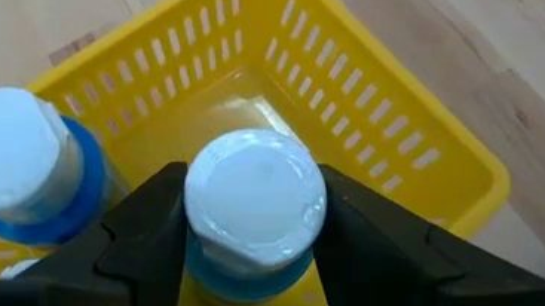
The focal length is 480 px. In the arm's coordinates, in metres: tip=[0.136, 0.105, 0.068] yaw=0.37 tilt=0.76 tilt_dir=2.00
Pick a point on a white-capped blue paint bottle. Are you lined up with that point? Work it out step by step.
White-capped blue paint bottle: at (251, 208)
Going straight down, the gripper lands at: (249, 181)
Error right in the image: about -0.002 m
Error up in the image: about -0.010 m
Image right, in the arm's axes = (cos(yaw), sin(yaw)) = (cos(0.37), sin(0.37)) = (0.932, 0.362)
Image up, in the arm's axes = (-sin(yaw), cos(yaw)) = (-0.362, 0.932)
Move = error right * image right + error up * image up = -0.002 * (0.932, 0.362) + (-0.010) * (-0.362, 0.932) = (0.002, -0.010) m
New position = tip + move = (0.136, 0.105) + (0.002, -0.010) = (0.138, 0.095) m
Distance to move = sqrt(0.002^2 + (-0.010)^2) = 0.010 m
Lined up (within 0.02 m)? 0.010 < 0.02, so yes
